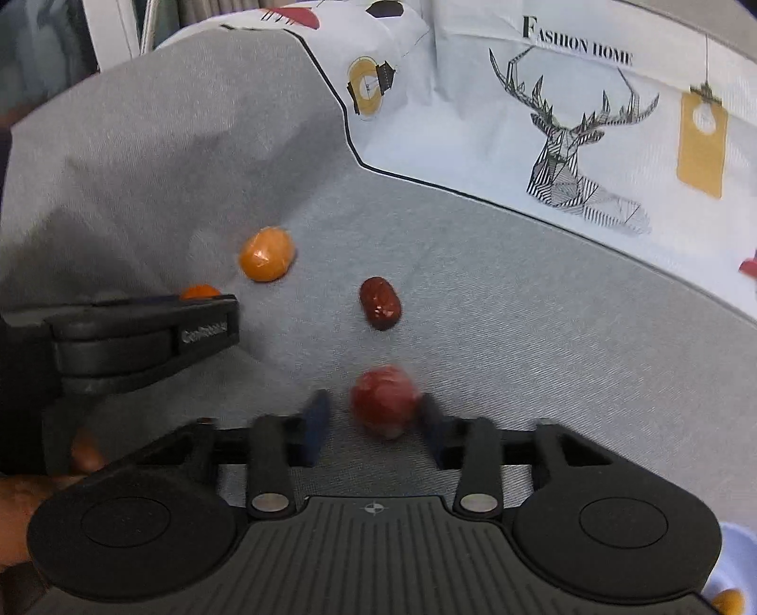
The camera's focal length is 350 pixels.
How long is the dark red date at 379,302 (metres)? 0.032 metres
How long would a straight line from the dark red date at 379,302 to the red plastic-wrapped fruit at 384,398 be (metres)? 0.072 metres
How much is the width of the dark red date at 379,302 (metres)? 0.020 metres
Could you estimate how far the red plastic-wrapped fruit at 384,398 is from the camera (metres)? 0.135 metres
